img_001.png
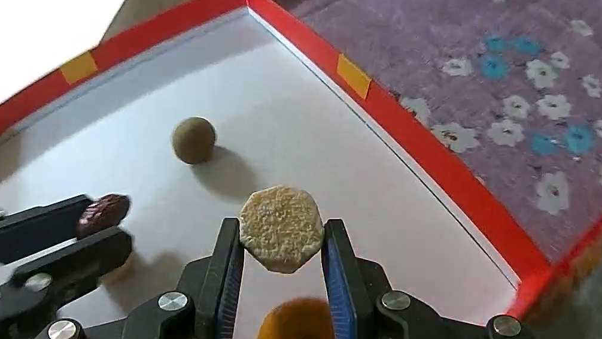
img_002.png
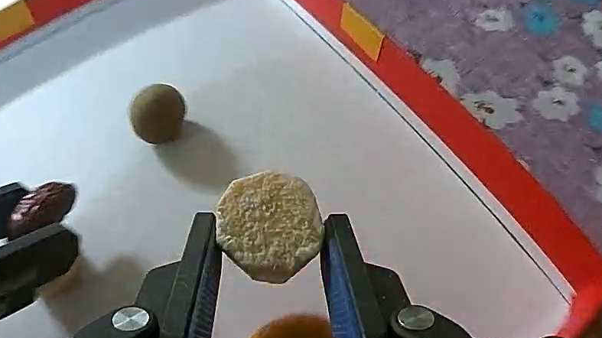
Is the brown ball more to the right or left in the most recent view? left
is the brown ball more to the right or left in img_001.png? left
